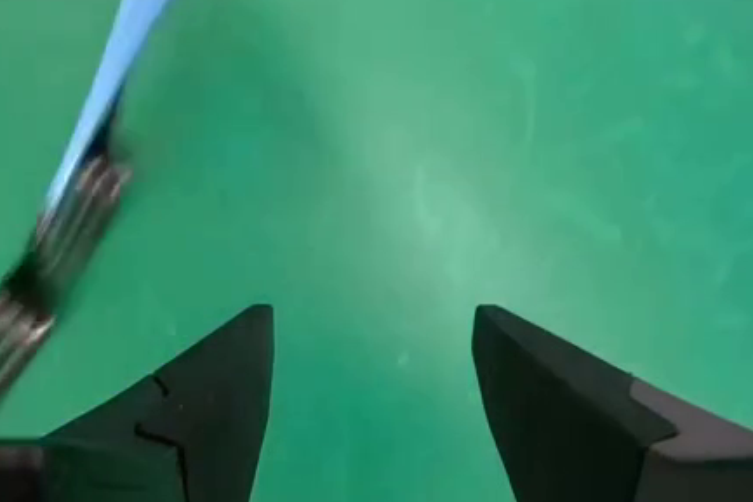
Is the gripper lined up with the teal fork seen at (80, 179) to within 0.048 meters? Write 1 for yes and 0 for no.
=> 0
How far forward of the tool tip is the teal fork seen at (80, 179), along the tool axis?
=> 125 millimeters
